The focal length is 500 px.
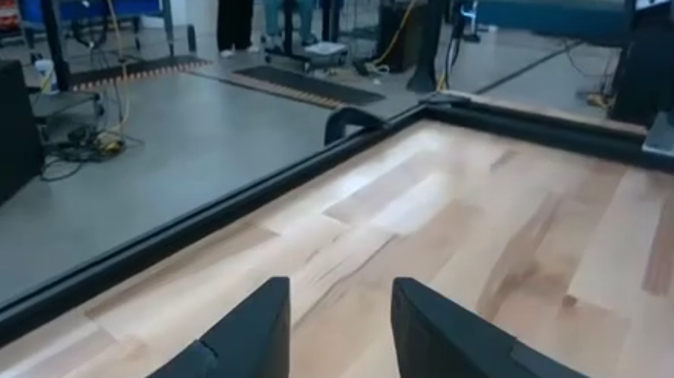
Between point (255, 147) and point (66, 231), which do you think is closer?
point (66, 231)

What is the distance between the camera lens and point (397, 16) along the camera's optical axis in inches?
167.57

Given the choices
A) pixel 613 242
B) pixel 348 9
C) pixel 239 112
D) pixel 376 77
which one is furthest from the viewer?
pixel 348 9

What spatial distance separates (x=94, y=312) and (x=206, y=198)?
199.8cm

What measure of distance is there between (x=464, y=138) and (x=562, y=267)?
11.56 inches

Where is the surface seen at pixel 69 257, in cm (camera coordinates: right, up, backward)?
(-102.2, -26.2, -180.4)

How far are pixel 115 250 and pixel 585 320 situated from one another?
0.358 meters

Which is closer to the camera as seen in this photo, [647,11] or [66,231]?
[647,11]

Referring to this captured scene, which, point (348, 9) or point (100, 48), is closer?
point (100, 48)

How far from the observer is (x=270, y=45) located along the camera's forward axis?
472.8cm

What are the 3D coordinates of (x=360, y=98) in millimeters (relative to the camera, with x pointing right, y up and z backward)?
(166, 664, -3721)

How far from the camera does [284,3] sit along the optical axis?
4.448 m

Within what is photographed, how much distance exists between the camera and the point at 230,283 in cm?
37.5

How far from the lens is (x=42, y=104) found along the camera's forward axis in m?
3.035

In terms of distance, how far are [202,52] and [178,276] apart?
4.881m

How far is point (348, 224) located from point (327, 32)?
4.452 m

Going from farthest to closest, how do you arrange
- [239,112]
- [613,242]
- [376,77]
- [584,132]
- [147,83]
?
[376,77] > [147,83] > [239,112] > [584,132] > [613,242]

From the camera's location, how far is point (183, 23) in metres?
5.092

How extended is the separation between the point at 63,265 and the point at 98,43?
7.866 feet

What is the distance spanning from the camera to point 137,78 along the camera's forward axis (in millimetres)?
4040

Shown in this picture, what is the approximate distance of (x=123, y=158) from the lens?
2.639 m

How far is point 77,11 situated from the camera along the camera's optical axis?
3.350m

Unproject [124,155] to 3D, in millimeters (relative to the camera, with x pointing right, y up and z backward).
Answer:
(-1182, 189, -2681)
